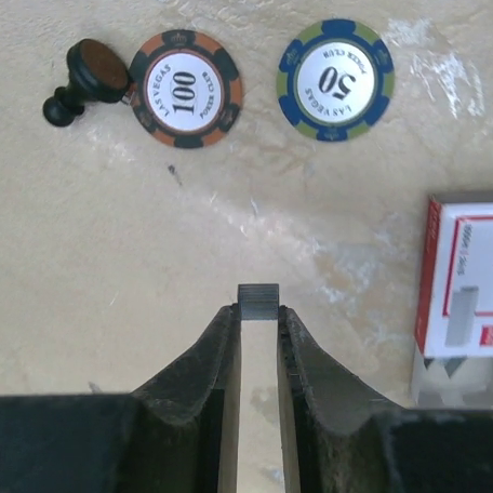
Need to know the nearer one: the black pawn near x=83, y=79 or the red-and-white staple box near x=478, y=276.
the black pawn

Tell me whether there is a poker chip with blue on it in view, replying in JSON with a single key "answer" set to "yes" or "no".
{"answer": "yes"}

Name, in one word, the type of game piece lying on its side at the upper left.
Pawn

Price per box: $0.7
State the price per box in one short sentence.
The price per box is $0.7.

Tell me the distance from the viewpoint to the staples near x=258, y=301.
14.8 centimeters

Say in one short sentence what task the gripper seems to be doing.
The gripper seems to be picking up or placing a small grey block.

